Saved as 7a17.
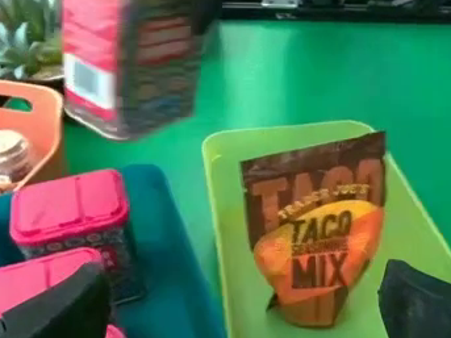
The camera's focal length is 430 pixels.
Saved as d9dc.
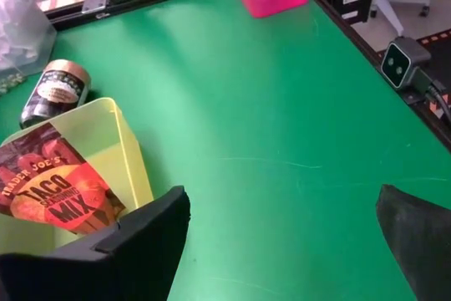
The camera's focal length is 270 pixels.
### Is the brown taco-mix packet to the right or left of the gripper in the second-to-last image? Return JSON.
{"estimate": "right"}

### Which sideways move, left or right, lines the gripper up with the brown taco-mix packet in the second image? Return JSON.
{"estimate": "left"}

